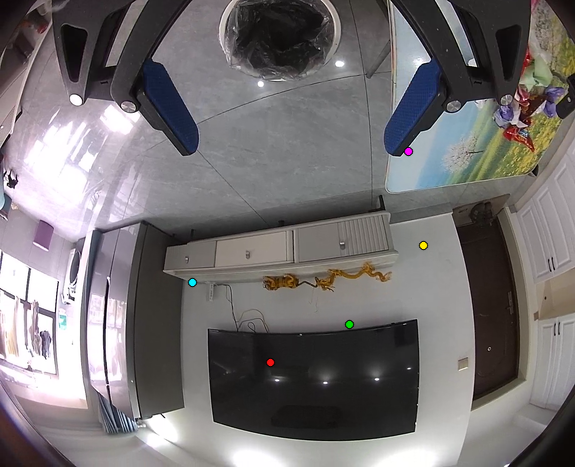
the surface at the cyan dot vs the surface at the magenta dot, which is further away the surface at the cyan dot
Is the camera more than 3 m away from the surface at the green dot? no
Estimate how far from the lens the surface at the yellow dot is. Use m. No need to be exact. 1.4 m
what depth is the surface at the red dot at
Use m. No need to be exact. 1.3 m
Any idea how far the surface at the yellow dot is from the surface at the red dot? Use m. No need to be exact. 1.4 m
